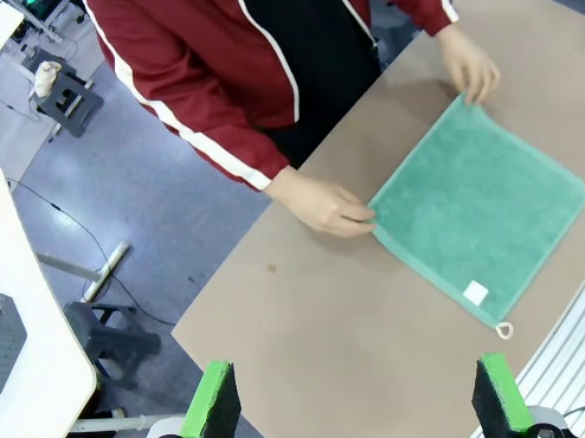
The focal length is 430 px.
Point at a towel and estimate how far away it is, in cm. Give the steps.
Position in the image: (481, 207)
Opposite edges: (407, 157), (545, 261)
Size in the image = sqrt((545 - 407)^2 + (261 - 157)^2) = 173 px
True size: about 32.2 cm
Distance = focal length * true size / size in the image = 430 * 32.2 / 173 = 80.0 cm
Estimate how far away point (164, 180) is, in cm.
217.2
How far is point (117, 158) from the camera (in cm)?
234.8
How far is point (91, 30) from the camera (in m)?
3.06
